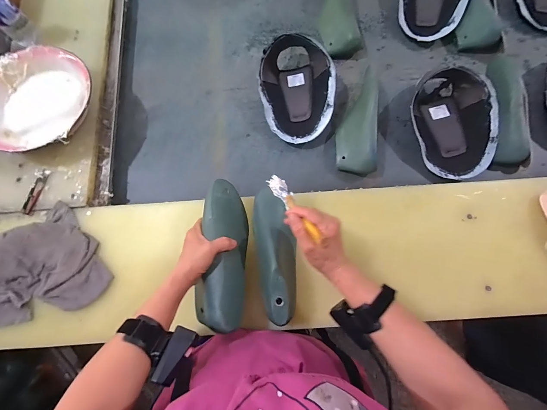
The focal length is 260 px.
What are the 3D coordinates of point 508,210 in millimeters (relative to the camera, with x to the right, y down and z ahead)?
(472, 11, 525)

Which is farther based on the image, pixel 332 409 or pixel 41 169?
pixel 41 169

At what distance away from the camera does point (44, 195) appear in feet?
1.854

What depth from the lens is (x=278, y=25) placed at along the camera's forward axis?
708mm

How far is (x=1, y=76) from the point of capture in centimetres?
56.4

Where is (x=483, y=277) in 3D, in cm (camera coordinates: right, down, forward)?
(41.2, 14.3, 51.3)

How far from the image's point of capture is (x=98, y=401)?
0.291m

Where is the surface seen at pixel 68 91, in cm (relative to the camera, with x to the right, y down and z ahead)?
(-46.7, -26.0, 59.7)

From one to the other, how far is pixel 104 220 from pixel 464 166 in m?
0.782

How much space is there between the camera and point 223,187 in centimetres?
47.9

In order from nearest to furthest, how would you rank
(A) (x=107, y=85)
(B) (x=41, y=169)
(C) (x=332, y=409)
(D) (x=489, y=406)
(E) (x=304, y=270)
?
(C) (x=332, y=409) < (D) (x=489, y=406) < (E) (x=304, y=270) < (B) (x=41, y=169) < (A) (x=107, y=85)

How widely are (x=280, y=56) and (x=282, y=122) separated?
0.191m

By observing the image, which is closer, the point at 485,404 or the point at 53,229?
the point at 485,404

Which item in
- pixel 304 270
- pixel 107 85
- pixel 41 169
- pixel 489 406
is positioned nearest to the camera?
pixel 489 406

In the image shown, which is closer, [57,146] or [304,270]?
[304,270]

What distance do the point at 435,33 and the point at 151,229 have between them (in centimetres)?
80.8

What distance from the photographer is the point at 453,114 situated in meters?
0.591

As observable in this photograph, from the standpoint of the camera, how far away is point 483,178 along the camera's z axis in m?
0.551

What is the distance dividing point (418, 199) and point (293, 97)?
36.7cm

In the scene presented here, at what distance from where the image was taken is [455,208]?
0.537 metres

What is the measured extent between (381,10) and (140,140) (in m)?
0.708

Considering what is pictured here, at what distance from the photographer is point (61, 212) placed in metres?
0.552

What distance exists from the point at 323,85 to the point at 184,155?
0.368 metres
